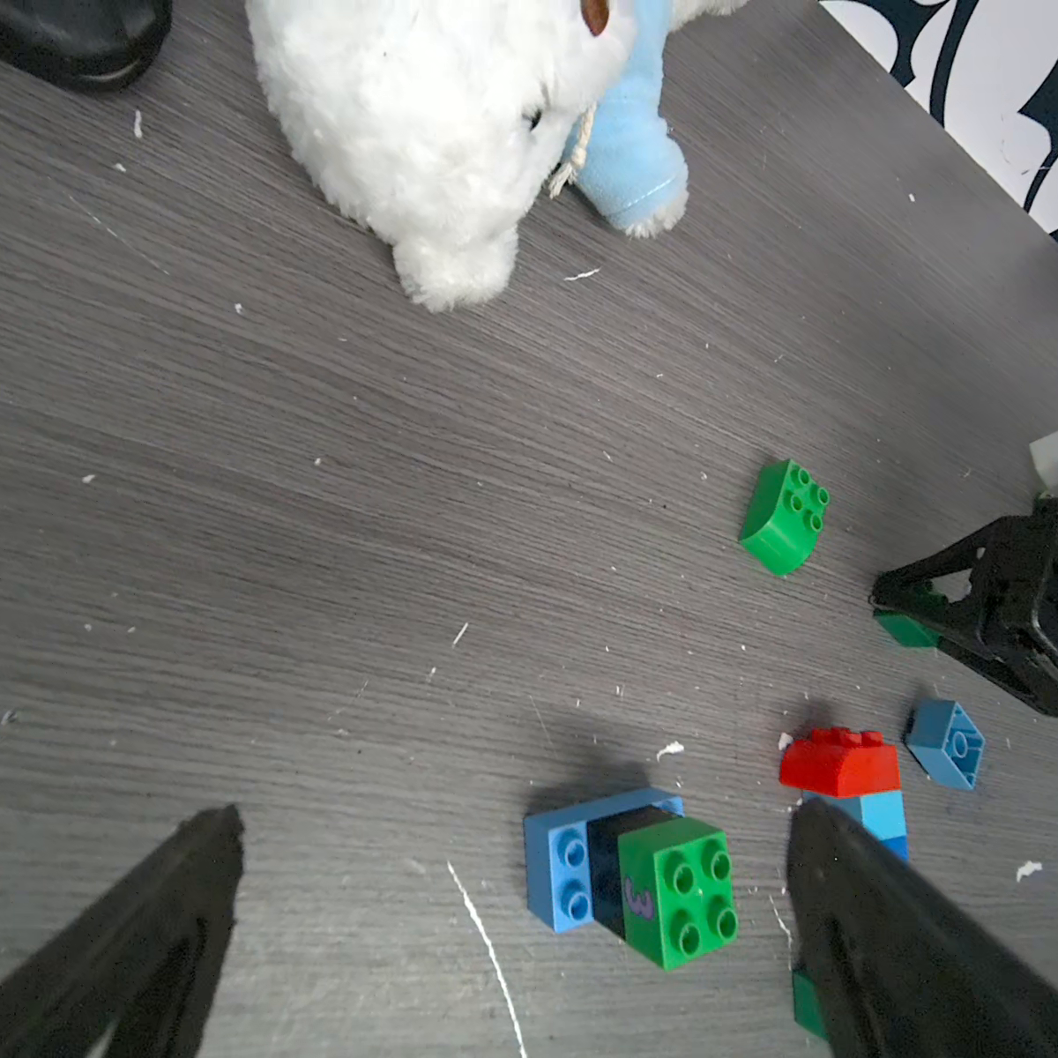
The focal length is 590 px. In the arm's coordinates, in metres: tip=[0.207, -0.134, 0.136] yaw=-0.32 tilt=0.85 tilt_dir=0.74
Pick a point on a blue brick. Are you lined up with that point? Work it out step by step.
Blue brick: pixel (948, 743)
Going straight down, the gripper lands at: (333, 755)
Error right in the image: about 0.332 m
Error up in the image: about -0.013 m, ignoring height (the point only appears above the landing spot because of the viewpoint)
Image right, in the arm's axes = (cos(yaw), sin(yaw)) = (cos(-0.32), sin(-0.32)) = (0.949, -0.315)
Image up, in the arm's axes = (-sin(yaw), cos(yaw)) = (0.315, 0.949)
Move = error right * image right + error up * image up = 0.332 * (0.949, -0.315) + (-0.013) * (0.315, 0.949) = (0.311, -0.117) m
New position = tip + move = (0.207, -0.134) + (0.311, -0.117) = (0.518, -0.251) m
Length of the move = sqrt(0.311^2 + (-0.117)^2) = 0.332 m
Lined up (within 0.02 m)? 0.332 >= 0.02, so no
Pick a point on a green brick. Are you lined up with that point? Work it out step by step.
Green brick: pixel (789, 501)
Going straight down, the gripper lands at: (333, 755)
Error right in the image: about 0.215 m
Error up in the image: about 0.103 m
Image right, in the arm's axes = (cos(yaw), sin(yaw)) = (cos(-0.32), sin(-0.32)) = (0.949, -0.315)
Image up, in the arm's axes = (-sin(yaw), cos(yaw)) = (0.315, 0.949)
Move = error right * image right + error up * image up = 0.215 * (0.949, -0.315) + 0.103 * (0.315, 0.949) = (0.236, 0.030) m
New position = tip + move = (0.207, -0.134) + (0.236, 0.030) = (0.443, -0.104) m
Length of the move = sqrt(0.236^2 + 0.030^2) = 0.238 m
Lined up (within 0.02 m)? 0.238 >= 0.02, so no
